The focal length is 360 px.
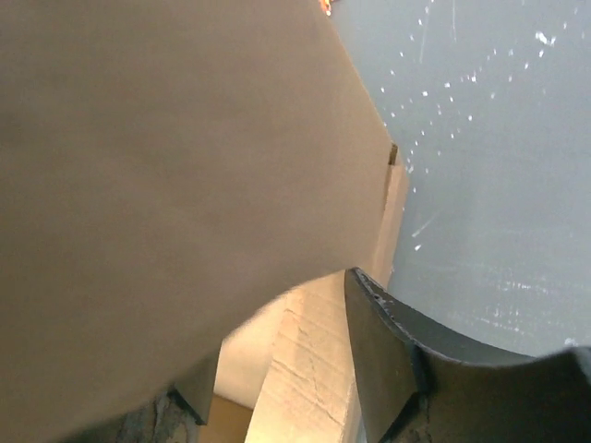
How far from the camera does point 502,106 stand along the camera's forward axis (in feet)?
0.80

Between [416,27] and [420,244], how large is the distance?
16.5 cm

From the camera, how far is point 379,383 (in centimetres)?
9.5

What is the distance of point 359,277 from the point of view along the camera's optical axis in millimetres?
129

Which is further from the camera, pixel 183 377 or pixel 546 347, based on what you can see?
pixel 546 347

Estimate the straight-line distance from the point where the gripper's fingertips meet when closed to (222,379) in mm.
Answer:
162

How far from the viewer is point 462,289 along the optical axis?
0.23 meters

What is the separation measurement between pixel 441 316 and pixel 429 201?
77 mm

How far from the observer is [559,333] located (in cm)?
21.2

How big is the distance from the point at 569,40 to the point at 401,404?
0.907 ft

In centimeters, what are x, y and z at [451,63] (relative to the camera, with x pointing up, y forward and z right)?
(11.7, 25.9, 11.3)

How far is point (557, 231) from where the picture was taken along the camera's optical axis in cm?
22.1

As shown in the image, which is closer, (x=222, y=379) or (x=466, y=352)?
(x=466, y=352)

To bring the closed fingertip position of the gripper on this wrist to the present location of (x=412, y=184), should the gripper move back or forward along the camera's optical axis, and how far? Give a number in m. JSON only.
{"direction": "forward", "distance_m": 0.105}

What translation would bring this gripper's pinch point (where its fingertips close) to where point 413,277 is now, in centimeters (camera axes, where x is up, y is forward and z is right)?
(-1.5, 9.4, 8.3)

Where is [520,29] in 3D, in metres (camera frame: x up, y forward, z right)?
(0.136, 0.248, 0.156)

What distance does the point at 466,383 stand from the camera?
0.05 meters

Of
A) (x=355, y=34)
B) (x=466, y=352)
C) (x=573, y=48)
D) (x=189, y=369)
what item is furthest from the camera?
(x=355, y=34)

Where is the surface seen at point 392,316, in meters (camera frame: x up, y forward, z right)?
(-0.024, 0.094, 0.025)

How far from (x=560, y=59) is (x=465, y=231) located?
0.13 m

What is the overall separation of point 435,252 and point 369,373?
156mm

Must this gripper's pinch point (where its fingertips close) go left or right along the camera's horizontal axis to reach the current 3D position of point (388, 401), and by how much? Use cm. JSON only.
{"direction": "right", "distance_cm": 2.6}

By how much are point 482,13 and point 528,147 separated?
0.348ft

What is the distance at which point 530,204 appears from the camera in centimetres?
22.8

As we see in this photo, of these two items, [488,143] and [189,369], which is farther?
[488,143]

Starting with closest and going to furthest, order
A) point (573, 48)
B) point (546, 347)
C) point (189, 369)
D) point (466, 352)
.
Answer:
point (466, 352) < point (189, 369) < point (546, 347) < point (573, 48)

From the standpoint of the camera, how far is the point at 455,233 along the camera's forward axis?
0.785ft
